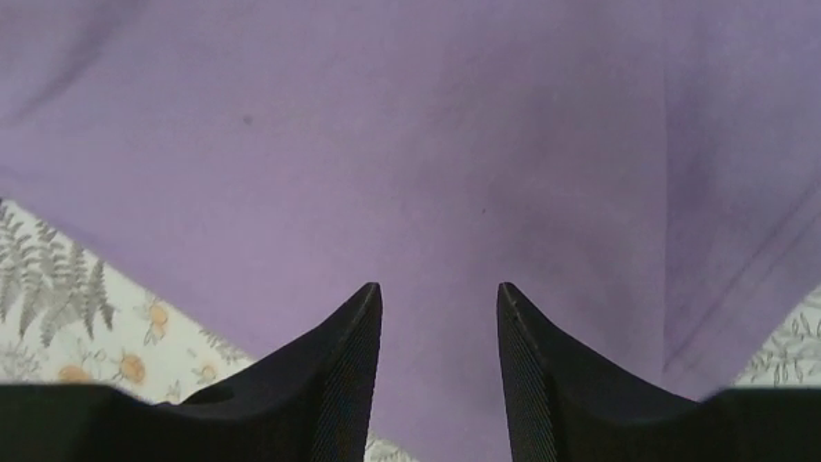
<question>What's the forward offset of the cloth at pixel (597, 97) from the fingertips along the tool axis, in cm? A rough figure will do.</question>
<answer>approx. 8 cm</answer>
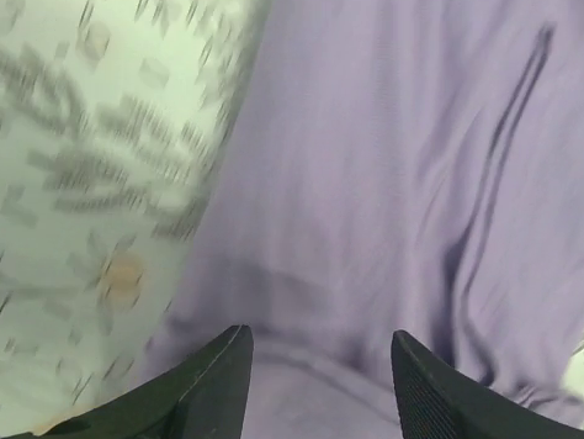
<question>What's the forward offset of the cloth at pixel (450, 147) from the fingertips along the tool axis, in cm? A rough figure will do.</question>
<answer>approx. 9 cm</answer>
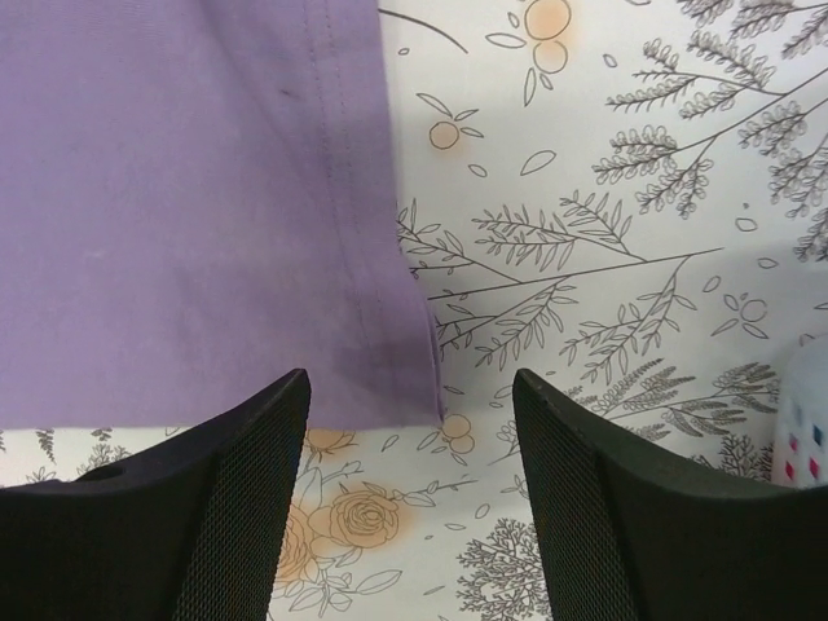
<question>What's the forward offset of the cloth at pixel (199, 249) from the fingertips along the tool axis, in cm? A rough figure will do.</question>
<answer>approx. 4 cm</answer>
